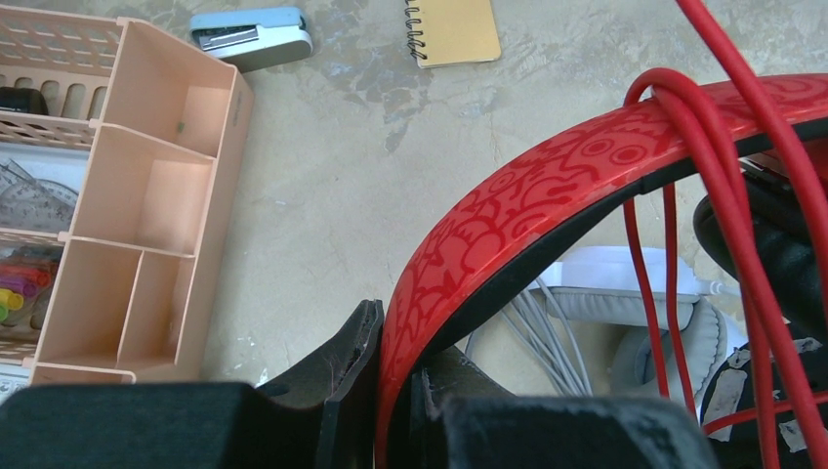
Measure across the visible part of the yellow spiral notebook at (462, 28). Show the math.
Real size ≈ 8.7 cm
Opposite edges: (407, 34), (495, 26)
Apparent size = √((495 - 407)² + (34 - 26)²) = 88 px
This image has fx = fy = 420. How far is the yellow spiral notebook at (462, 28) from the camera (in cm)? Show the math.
Depth = focal length × real size / apparent size = 420 × 8.7 / 88 = 41.5 cm
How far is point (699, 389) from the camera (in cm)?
26.3
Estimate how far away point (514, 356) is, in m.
0.355
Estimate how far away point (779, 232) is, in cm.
9.2
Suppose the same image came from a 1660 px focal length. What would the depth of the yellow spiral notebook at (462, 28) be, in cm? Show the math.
Depth = focal length × real size / apparent size = 1660 × 8.7 / 88 = 164.1 cm
